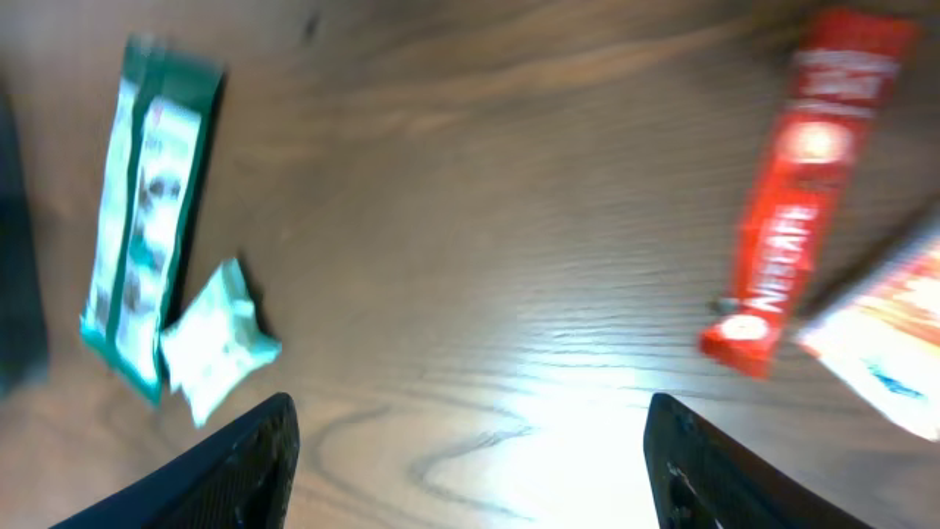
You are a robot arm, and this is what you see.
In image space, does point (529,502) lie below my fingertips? Yes.
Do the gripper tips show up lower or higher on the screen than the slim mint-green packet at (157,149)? The gripper tips are lower in the shot.
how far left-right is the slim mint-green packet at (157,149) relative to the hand Estimate: 25cm left.
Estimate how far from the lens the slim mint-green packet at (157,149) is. 38cm from the camera.
